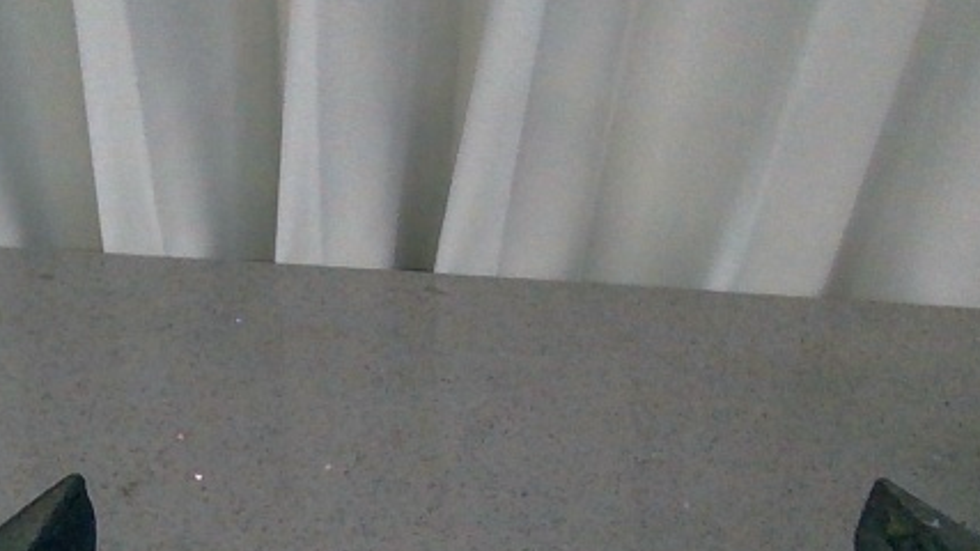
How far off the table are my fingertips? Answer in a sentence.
The tips are 26.3 centimeters up.
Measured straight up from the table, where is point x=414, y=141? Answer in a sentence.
Its height is 9.7 centimeters.
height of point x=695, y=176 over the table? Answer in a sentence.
It's 8.6 centimeters up.
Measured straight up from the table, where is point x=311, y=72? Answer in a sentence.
Its height is 15.3 centimeters.
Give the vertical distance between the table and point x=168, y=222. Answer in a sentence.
Its height is 3.3 centimeters.
